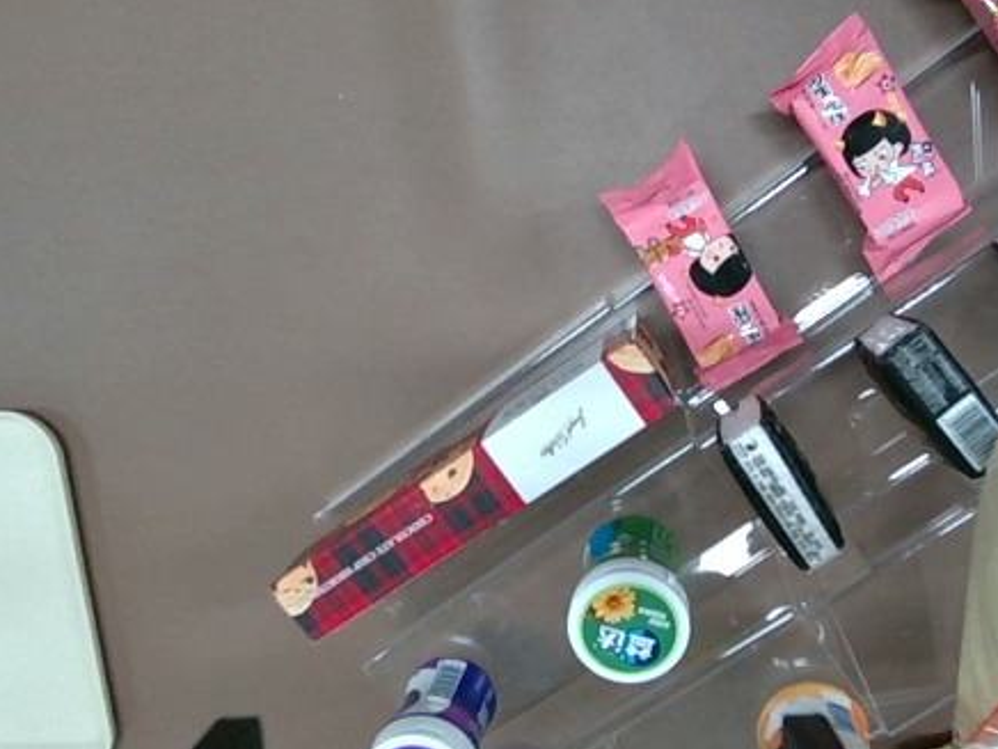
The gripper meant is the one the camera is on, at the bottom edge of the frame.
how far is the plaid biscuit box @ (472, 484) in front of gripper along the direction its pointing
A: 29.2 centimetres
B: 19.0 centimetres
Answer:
A
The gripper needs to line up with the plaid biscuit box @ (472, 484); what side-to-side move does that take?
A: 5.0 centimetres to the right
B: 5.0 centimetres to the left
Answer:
B
